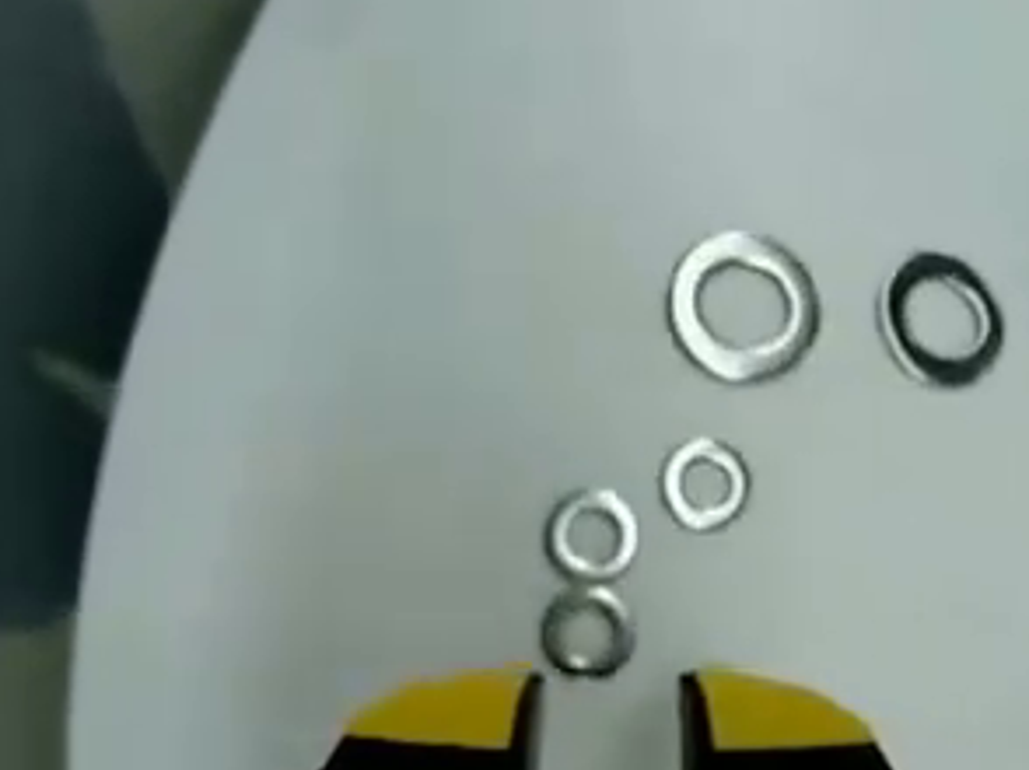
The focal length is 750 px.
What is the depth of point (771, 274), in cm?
17.1
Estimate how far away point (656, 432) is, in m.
0.159
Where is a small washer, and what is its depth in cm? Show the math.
Pixel: (705, 516)
Opposite edges: (705, 439), (705, 530)
Span in the image = 530 - 439 = 91 px
True span ≈ 2.0 cm
Depth = focal length × true span / span in the image = 750 × 2.0 / 91 = 16.5 cm
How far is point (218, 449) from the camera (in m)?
0.155
